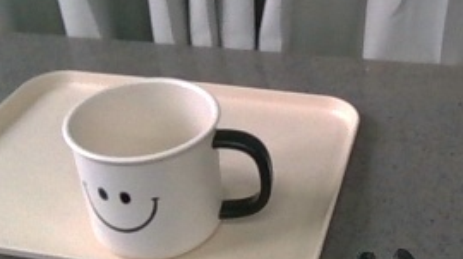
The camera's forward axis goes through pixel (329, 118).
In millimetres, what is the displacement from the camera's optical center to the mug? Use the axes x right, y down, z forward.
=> (-130, 15, 479)
